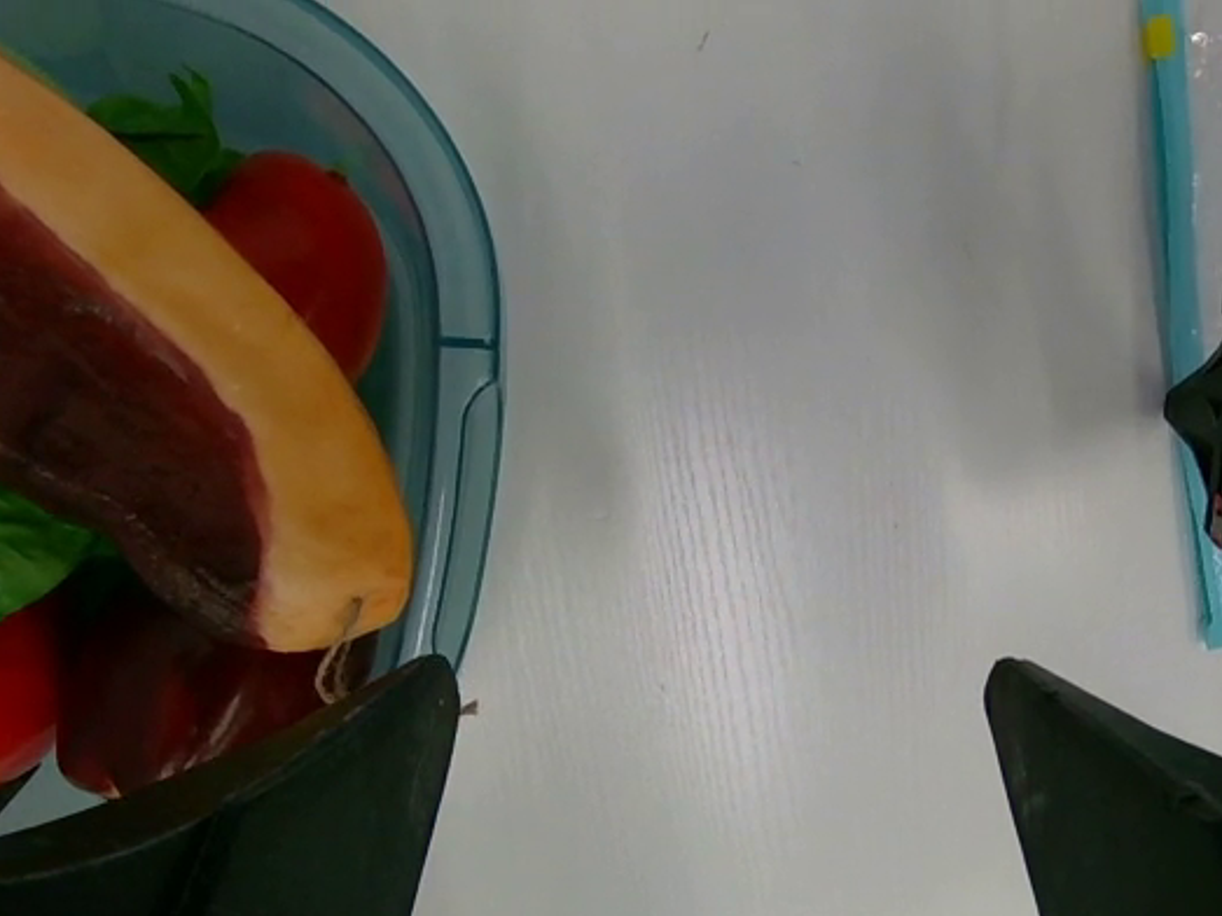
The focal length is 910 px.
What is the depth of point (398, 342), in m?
0.286
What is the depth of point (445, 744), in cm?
14.4
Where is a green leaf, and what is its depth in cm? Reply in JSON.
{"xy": [38, 550], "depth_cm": 22.2}
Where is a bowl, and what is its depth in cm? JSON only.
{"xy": [302, 87], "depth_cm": 22.4}
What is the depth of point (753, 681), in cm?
35.7
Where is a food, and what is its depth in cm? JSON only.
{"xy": [171, 414], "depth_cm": 21.8}
